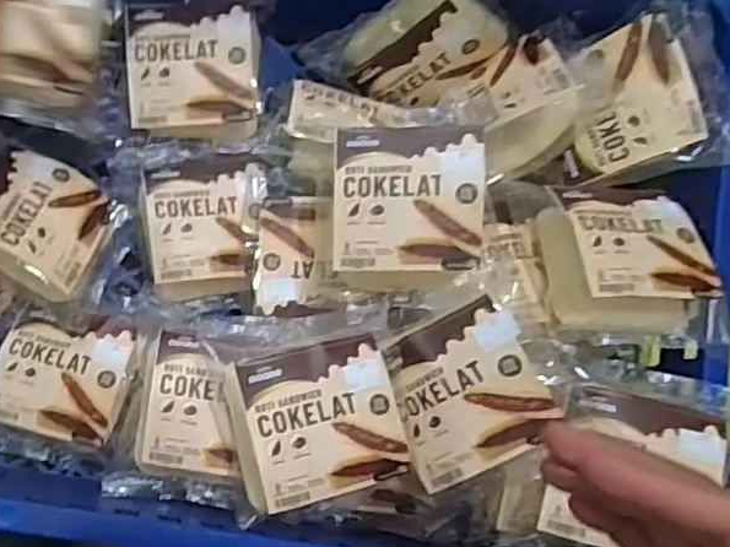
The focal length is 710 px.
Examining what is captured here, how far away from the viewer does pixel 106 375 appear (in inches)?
17.40

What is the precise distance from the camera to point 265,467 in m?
0.397

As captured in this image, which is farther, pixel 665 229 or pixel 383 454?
pixel 665 229

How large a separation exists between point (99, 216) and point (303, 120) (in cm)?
15.6

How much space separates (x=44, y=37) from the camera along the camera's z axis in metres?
0.421

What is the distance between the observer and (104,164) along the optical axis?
1.660 feet

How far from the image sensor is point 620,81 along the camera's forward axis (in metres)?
0.536

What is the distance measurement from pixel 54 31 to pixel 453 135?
0.252m

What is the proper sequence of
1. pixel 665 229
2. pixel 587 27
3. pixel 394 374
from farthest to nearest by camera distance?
pixel 587 27
pixel 665 229
pixel 394 374

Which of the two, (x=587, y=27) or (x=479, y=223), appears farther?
(x=587, y=27)

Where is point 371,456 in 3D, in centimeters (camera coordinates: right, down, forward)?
(0.3, 10.8, 41.7)

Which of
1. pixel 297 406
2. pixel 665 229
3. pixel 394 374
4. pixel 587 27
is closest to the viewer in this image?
pixel 297 406

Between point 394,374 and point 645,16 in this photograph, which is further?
point 645,16

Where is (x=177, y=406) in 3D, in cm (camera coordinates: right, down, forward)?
(-11.6, 8.3, 42.3)

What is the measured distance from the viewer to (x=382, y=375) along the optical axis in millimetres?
428

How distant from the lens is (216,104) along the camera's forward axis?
0.521 m

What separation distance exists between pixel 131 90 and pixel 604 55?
325 millimetres

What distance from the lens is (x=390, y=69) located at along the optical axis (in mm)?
552

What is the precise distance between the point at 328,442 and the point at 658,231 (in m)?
0.252

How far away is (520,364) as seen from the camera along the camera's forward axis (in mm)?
425

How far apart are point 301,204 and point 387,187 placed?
76 millimetres

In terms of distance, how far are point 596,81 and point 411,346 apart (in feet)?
0.765

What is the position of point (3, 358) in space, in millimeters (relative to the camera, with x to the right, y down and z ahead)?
(-244, 56, 440)
